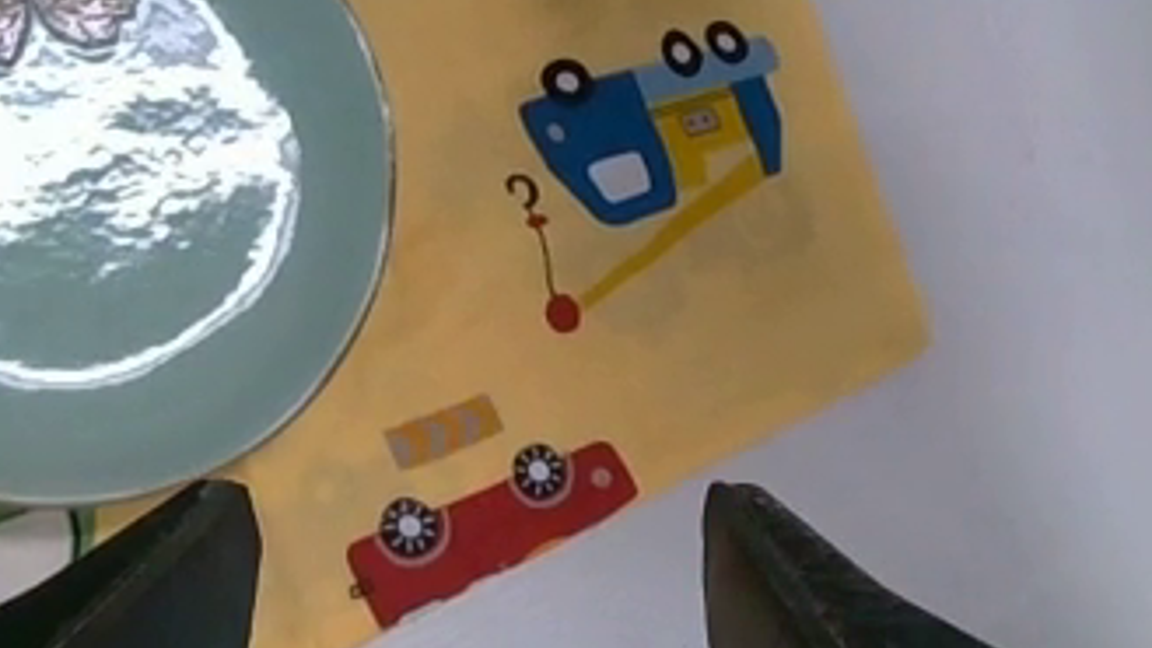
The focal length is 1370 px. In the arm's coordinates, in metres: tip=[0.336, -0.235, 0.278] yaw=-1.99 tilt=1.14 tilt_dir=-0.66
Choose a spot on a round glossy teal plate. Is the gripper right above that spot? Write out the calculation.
Round glossy teal plate: at (26, 201)
Spot straight below the gripper: (64, 582)
Error right in the image ≈ -0.018 m
Error up in the image ≈ 0.105 m
Image right, in the arm's axes = (cos(yaw), sin(yaw)) = (cos(-1.99), sin(-1.99)) = (-0.407, -0.913)
Image up, in the arm's axes = (-sin(yaw), cos(yaw)) = (0.913, -0.407)
Move = error right × image right + error up × image up = -0.018 × (-0.407, -0.913) + 0.105 × (0.913, -0.407) = (0.103, -0.026) m
Goal = tip + move = (0.336, -0.235) + (0.103, -0.026) = (0.439, -0.261) m
Distance to move = √(0.103² + (-0.026)²) = 0.106 m
Lined up (within 0.02 m)? 0.106 ≥ 0.02, so no
